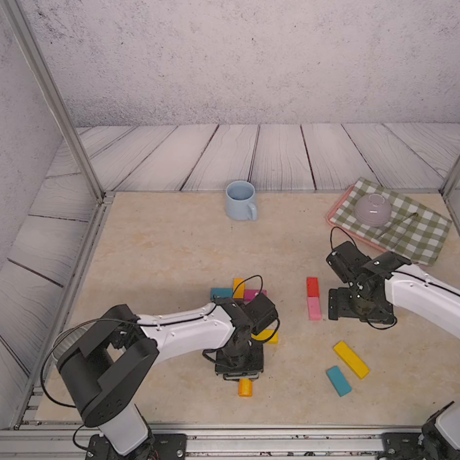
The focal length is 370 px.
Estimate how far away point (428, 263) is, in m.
1.030
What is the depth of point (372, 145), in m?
1.141
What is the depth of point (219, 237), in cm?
112.8
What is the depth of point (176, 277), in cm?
102.8
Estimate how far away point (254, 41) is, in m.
0.901
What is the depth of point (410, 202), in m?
1.186
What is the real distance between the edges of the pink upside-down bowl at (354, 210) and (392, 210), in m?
0.113
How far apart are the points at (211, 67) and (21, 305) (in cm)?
74.3
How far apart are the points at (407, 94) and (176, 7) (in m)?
0.639
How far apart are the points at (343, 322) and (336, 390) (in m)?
0.170
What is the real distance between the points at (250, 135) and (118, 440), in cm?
82.8
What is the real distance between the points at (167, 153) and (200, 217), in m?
0.225
